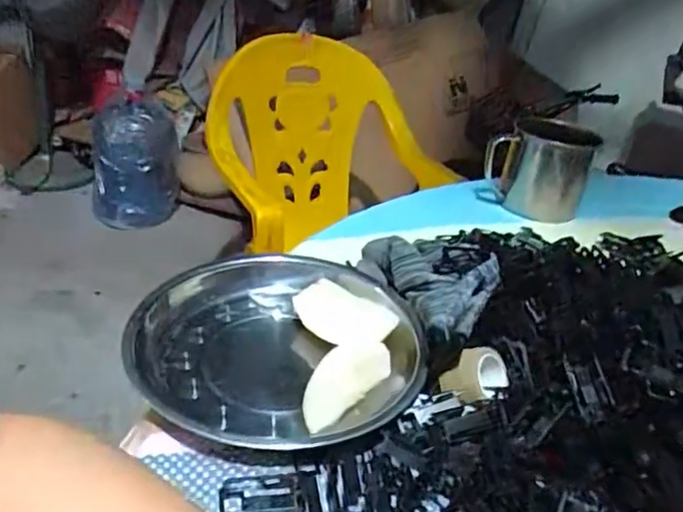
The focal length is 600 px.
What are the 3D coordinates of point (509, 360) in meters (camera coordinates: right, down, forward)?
(0.106, 0.066, 0.384)

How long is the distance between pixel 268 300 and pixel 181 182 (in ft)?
6.66

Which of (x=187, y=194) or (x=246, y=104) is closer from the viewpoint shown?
(x=246, y=104)

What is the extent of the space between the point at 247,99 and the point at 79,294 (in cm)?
89.6

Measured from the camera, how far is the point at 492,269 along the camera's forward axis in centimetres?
40.0

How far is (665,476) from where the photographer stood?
0.30 metres

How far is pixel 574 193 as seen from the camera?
684 millimetres

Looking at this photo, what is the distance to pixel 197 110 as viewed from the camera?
266.0 centimetres

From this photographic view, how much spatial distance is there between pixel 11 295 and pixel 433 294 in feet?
6.22

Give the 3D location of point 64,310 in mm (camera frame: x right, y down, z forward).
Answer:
(-878, 174, 1883)

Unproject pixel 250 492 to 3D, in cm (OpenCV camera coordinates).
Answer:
(-4.7, 12.0, 30.5)

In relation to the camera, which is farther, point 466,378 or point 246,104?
point 246,104

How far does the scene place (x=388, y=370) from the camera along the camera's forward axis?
1.274 ft

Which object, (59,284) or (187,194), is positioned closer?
(59,284)

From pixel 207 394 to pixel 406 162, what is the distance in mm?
1714

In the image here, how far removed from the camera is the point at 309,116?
5.024ft

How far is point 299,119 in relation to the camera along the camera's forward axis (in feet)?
4.97

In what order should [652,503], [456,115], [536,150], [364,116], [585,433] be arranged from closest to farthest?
[652,503], [585,433], [536,150], [364,116], [456,115]

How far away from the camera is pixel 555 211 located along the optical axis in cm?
69.7

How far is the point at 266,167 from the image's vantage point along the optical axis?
5.118 ft

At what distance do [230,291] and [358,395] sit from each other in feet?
0.44

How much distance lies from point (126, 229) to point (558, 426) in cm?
226.4

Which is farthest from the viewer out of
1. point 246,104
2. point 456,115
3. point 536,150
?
point 456,115
